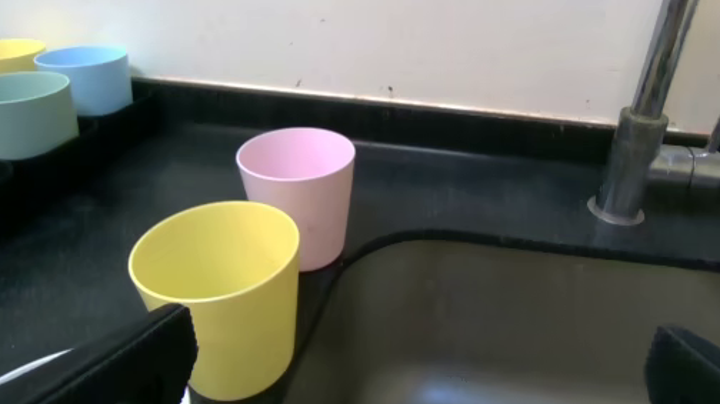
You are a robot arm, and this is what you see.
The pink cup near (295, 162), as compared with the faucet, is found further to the left in the image.
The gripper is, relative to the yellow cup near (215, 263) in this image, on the right.
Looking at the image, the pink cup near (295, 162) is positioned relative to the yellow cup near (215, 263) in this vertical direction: up.
